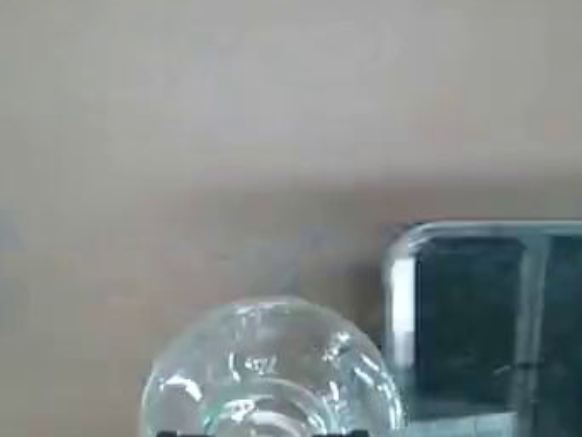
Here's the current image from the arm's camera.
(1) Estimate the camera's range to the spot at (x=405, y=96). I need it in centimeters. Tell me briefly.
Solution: 39.2 centimeters.
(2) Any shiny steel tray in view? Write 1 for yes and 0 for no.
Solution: 1
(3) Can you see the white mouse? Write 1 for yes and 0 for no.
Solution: 0
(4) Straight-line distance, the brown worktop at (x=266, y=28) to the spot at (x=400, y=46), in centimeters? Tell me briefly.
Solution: Looks like 7.9 centimeters.
